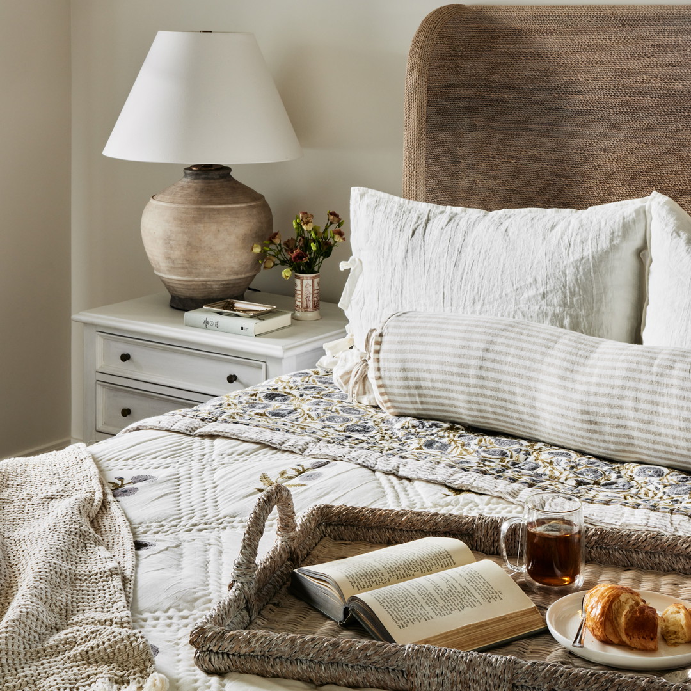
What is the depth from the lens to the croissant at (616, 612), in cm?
208.4
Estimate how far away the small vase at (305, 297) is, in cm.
396.0
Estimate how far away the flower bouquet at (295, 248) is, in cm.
395.1
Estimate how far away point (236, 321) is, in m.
3.844
